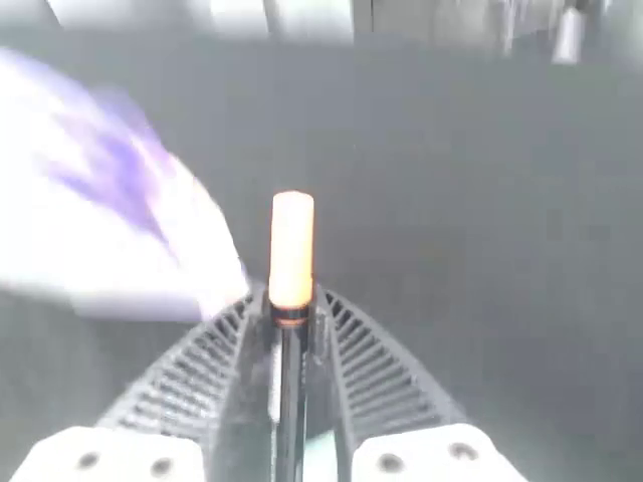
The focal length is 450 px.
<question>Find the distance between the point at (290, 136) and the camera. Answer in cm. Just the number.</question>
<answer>34.4</answer>
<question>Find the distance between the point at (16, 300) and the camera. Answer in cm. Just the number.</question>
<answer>30.2</answer>
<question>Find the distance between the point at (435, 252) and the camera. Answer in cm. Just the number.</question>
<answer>29.5</answer>
